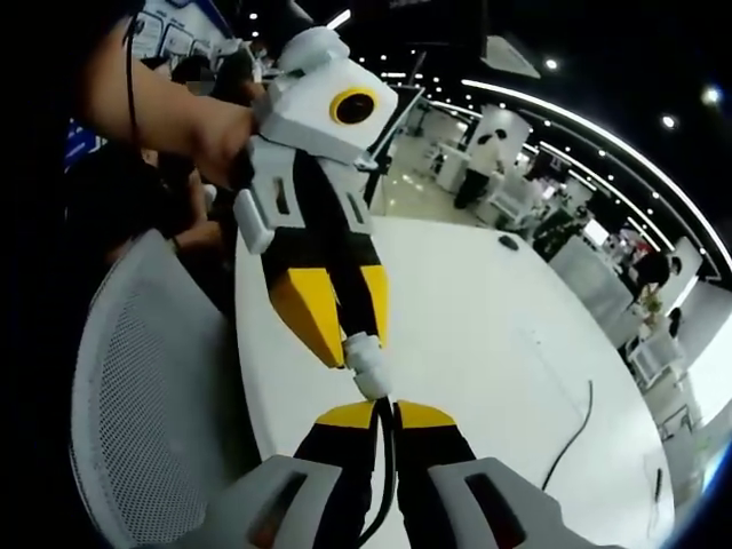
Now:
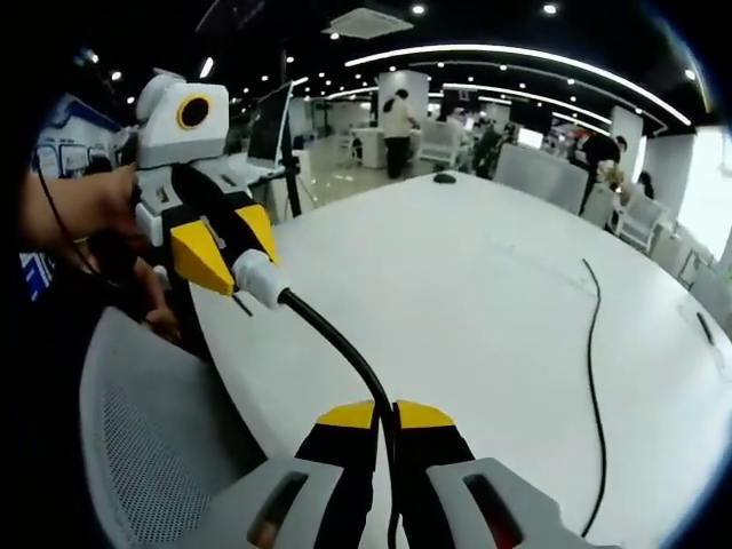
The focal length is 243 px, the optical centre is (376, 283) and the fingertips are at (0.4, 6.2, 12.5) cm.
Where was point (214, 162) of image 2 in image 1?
[343, 171]
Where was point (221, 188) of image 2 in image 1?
[348, 219]
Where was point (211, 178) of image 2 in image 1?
[338, 197]
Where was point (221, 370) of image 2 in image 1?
[240, 347]
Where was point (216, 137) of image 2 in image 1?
[360, 146]
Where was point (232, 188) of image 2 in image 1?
[359, 225]
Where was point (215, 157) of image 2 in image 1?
[347, 164]
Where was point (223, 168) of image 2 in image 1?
[351, 184]
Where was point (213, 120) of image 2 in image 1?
[368, 128]
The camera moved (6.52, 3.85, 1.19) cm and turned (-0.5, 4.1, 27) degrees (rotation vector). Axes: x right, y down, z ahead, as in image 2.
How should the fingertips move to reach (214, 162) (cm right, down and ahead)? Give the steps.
Match in image 1: (343, 171)
Lens distortion: too large to triangulate
Estimated depth ≈ 15.1 cm
Right of the camera ≈ -13.6 cm
Down from the camera ≈ -10.1 cm
From the fingertips = (right, down, depth) − fingertips = (-13.6, -10.1, 15.1) − (0.4, 6.2, 12.5) = (-14.0, -16.3, 2.6) cm
Would closing now pinch that exact spot? no
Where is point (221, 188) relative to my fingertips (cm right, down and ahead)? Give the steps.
Match in image 1: (348, 219)
Lens distortion: too large to triangulate
Estimated depth ≈ 13.4 cm
Right of the camera ≈ -10.8 cm
Down from the camera ≈ -6.7 cm
From the fingertips = (right, down, depth) − fingertips = (-10.8, -6.7, 13.4) − (0.4, 6.2, 12.5) = (-11.2, -12.9, 0.9) cm
Would closing now pinch that exact spot? no
